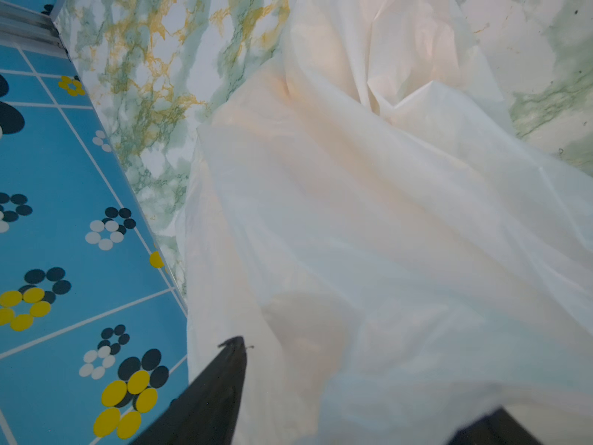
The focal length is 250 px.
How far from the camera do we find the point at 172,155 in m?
0.346

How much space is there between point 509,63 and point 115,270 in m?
0.543

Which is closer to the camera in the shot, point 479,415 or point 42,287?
point 479,415

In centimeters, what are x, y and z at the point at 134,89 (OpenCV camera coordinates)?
(-20.5, -16.2, 34.7)

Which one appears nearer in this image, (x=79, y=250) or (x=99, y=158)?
(x=79, y=250)

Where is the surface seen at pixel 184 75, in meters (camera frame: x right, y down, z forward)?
(-0.126, -0.159, 0.299)

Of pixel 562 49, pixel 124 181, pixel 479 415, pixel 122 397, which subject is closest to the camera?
pixel 479 415

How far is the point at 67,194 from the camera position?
0.420 metres

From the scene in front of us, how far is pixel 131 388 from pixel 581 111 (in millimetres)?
587

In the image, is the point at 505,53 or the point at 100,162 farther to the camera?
the point at 100,162

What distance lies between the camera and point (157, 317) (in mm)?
465

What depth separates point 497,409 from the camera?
2.27 inches

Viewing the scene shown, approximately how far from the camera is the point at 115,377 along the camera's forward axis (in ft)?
1.334

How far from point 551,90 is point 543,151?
0.129ft

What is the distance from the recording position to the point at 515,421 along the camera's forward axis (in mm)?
56

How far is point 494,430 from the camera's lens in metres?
0.057

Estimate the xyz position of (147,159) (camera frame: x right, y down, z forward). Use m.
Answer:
(-0.200, -0.083, 0.372)

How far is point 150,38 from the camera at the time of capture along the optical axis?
310mm

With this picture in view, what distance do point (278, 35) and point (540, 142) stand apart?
0.235 meters

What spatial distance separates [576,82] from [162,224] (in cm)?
46.5

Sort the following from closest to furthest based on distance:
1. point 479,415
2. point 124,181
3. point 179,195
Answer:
point 479,415
point 179,195
point 124,181

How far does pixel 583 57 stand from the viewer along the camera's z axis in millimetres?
129

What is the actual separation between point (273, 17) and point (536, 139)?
0.241 meters
